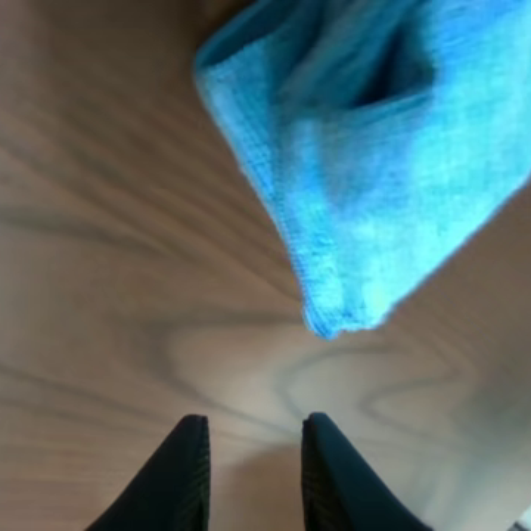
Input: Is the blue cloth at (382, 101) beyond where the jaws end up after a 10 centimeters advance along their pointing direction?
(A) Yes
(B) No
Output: (B) No
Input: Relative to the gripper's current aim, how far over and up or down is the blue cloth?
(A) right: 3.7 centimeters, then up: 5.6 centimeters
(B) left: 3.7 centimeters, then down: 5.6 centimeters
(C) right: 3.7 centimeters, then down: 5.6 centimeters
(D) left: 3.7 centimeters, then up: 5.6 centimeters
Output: (A) right: 3.7 centimeters, then up: 5.6 centimeters
